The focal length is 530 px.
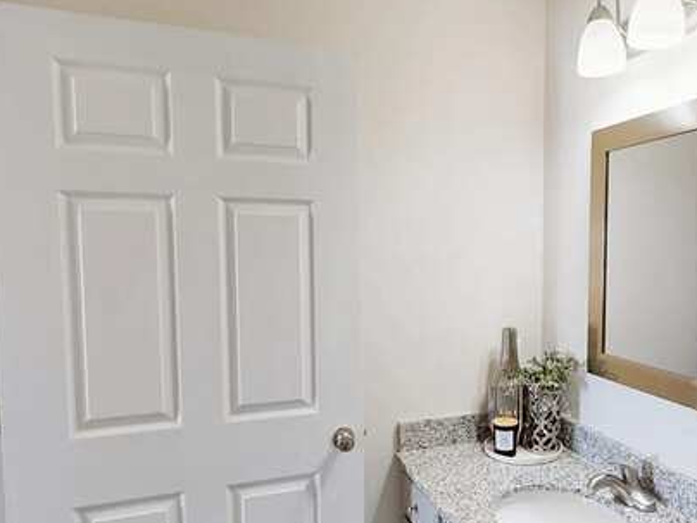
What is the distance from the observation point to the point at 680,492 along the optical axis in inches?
44.4

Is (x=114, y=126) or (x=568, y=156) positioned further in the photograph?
(x=568, y=156)

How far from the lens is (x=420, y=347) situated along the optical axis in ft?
5.32

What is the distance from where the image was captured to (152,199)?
129cm

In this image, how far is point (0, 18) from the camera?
1.22 metres

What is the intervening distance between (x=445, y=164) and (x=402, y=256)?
12.3 inches

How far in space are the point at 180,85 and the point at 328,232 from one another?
47cm

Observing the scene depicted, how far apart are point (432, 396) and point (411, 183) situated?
660mm

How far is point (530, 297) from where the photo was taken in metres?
1.69

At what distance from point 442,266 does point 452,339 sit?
0.76 ft

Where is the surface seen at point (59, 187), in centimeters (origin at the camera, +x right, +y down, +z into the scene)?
(-61, -16, 125)

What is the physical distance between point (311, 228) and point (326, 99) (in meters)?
0.33

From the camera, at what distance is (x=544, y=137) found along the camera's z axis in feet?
5.53

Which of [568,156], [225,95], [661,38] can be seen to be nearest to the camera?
[661,38]

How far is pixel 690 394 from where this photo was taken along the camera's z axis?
3.61ft

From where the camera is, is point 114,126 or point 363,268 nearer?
point 114,126

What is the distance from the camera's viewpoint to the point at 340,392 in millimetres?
1414

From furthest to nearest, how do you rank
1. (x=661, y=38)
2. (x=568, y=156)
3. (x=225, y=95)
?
(x=568, y=156), (x=225, y=95), (x=661, y=38)

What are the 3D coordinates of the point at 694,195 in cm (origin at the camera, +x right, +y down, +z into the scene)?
(78, -15, 112)

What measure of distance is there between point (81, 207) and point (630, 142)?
132 centimetres

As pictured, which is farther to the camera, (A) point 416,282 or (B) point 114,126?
(A) point 416,282

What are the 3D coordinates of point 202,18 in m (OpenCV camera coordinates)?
(-0.37, -0.63, 1.48)

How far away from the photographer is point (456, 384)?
1.65 meters
